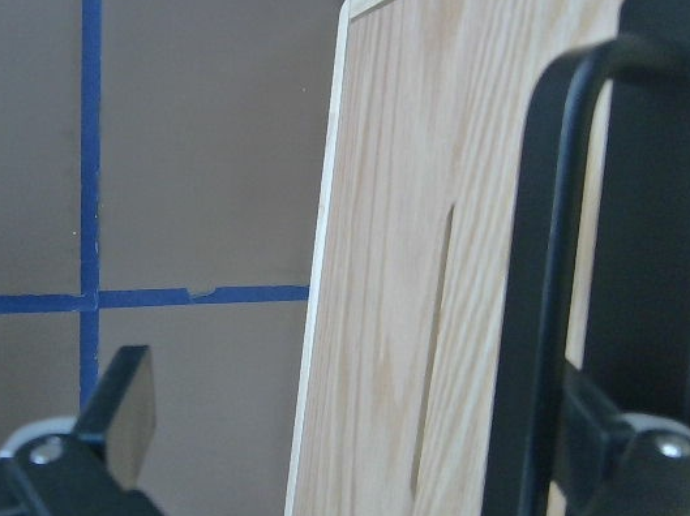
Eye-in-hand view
### Which way should the end effector shift to line up with the long black metal bar handle at x=543, y=295, left or right?
right

### In the wrist-mounted camera's picture, how far above or below the tool's aim does the long black metal bar handle at x=543, y=295 appear?
up 3.0 cm

### Camera distance of the long black metal bar handle at x=543, y=295?
about 12.2 cm

